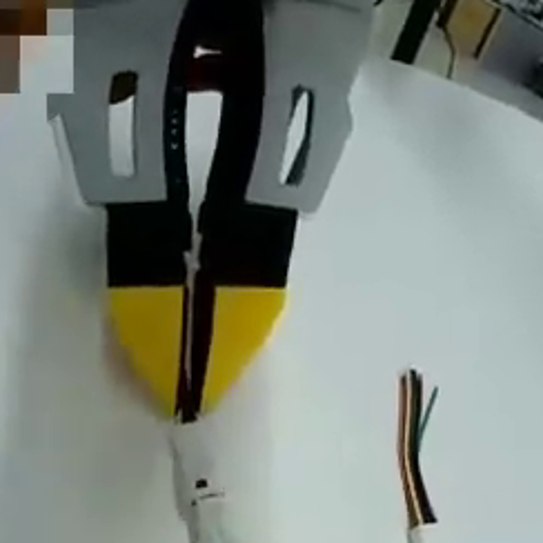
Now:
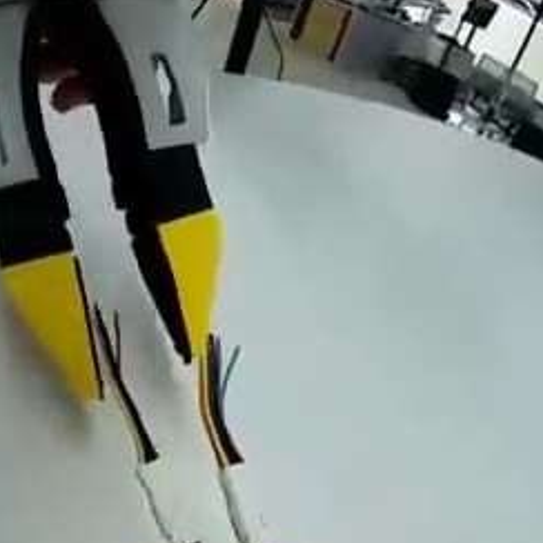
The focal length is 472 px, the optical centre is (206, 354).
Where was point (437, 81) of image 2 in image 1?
out of view
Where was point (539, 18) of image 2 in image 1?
out of view
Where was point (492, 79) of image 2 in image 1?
out of view
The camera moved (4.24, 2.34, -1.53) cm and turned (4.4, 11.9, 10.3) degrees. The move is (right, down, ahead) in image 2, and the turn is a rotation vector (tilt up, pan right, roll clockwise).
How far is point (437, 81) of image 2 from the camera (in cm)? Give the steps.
In image 1: out of view, so can't triangulate
Estimated depth ~ 346.0 cm
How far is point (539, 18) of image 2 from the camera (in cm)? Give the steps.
In image 1: out of view, so can't triangulate
Estimated depth ~ 313.7 cm
